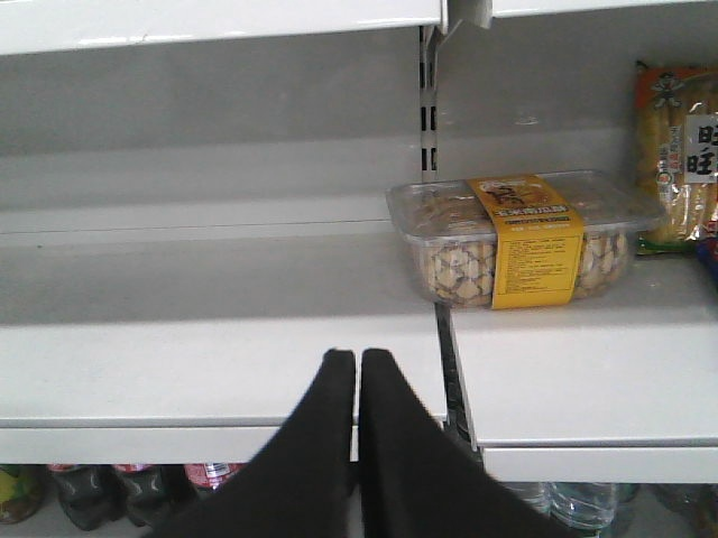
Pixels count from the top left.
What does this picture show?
A dark gripper points toward mostly empty white store shelves, with a clear plastic container of small tan snacks with a yellow-orange label and a packaged snack bag on the right, and bottles partly visible on the level below.

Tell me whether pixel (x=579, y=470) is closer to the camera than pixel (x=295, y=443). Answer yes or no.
No.

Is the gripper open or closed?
The gripper looks closed, with its two dark fingers almost touching.

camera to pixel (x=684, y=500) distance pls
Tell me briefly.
The camera is 648 mm from pixel (x=684, y=500).

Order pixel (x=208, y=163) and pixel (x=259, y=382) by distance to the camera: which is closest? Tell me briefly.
Pixel (x=259, y=382), I think.

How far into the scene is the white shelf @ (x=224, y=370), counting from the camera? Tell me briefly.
I'd say 475 mm.

